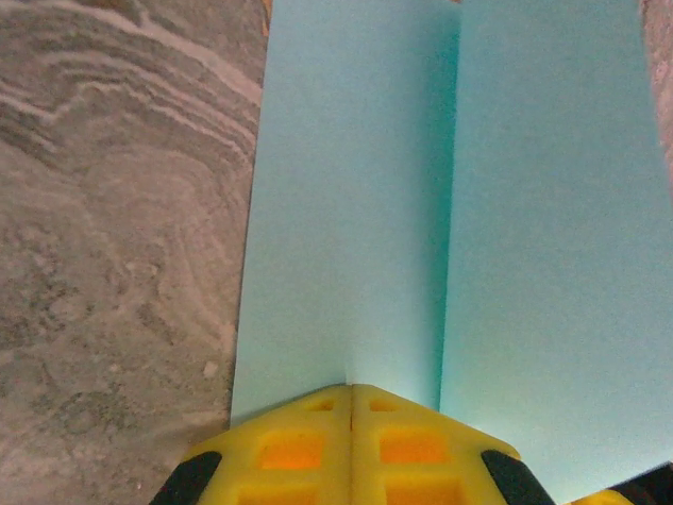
Is the distance from the camera to the surface at (x=166, y=106) smaller than the distance from the camera to the surface at (x=404, y=139)?
A. Yes
B. No
Answer: A
how far away is the surface at (x=400, y=53) from the camera in this shot
A. 4 cm
B. 7 cm
Answer: B
What is the distance between the camera and the surface at (x=247, y=166)?
A. 2 cm
B. 6 cm
C. 11 cm
D. 3 cm
Answer: B
How far back from the lens is the surface at (x=251, y=447)?
A. 31 cm
B. 7 cm
C. 3 cm
D. 14 cm
Answer: B
